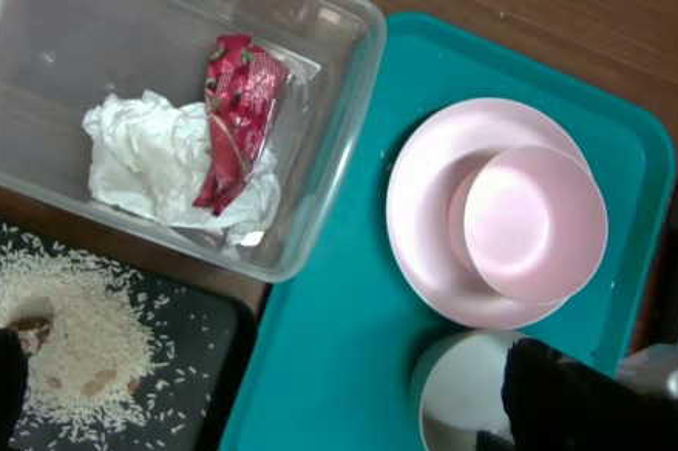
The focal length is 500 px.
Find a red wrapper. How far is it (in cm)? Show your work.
Pixel: (246, 73)
Endpoints: (201, 205), (256, 46)
Size in pixels = √((256 − 201)² + (205 − 46)²) = 168 px
Physical size ≈ 12.1 cm
Distance = focal length × physical size ÷ size in pixels = 500 × 12.1 ÷ 168 = 36.0 cm
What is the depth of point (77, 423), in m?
0.36
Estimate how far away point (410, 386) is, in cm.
40.0
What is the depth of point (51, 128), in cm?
37.4
